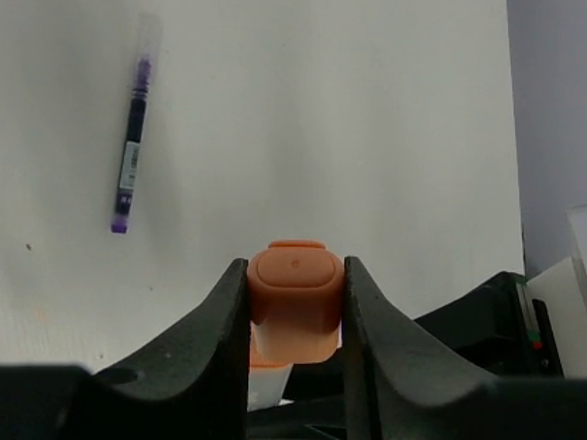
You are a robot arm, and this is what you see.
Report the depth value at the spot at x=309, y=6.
17.5 in
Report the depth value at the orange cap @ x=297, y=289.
5.1 in
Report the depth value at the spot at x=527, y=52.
27.4 in
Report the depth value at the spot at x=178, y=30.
14.6 in
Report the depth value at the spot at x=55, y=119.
12.8 in
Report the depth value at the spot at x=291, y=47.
17.1 in
